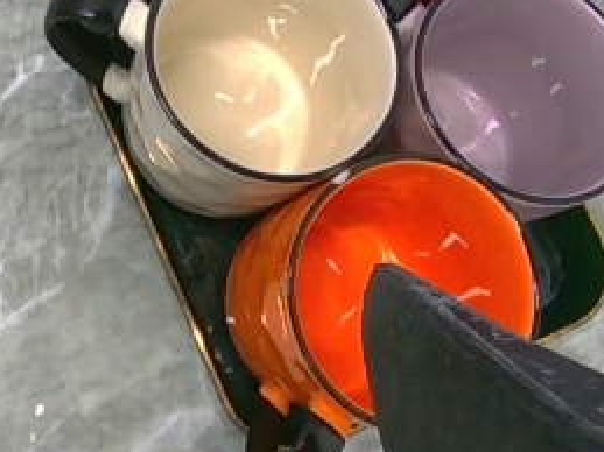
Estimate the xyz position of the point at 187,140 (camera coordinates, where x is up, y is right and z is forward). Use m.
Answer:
(0.027, -0.037, 0.292)

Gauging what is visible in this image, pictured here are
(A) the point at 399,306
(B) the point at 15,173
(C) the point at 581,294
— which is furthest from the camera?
(C) the point at 581,294

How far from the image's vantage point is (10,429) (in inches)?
13.26

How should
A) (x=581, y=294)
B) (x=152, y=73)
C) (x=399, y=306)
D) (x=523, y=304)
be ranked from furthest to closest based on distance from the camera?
1. (x=581, y=294)
2. (x=523, y=304)
3. (x=152, y=73)
4. (x=399, y=306)

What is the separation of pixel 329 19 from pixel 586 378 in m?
0.245

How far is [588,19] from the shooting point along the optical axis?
354 millimetres

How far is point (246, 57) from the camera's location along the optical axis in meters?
0.368

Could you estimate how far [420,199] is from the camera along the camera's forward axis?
1.098 ft

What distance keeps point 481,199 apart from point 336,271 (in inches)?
3.06

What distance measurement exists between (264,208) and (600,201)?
7.18 inches

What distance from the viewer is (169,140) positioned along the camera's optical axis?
0.306 m

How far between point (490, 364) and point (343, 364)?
0.266 metres

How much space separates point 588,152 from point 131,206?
175 mm

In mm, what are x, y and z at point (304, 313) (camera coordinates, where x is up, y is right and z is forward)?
(-34, 0, 367)

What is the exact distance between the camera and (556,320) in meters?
0.405

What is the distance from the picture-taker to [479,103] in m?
0.402

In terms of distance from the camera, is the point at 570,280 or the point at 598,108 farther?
the point at 570,280

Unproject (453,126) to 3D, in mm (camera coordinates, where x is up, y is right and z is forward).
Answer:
(43, 64, 411)

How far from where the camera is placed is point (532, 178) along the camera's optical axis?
0.380m

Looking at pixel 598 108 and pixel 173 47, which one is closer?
pixel 173 47

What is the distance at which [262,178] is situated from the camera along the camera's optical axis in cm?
29.3

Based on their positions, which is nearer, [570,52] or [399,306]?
[399,306]

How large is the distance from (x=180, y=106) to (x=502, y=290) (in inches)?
5.46
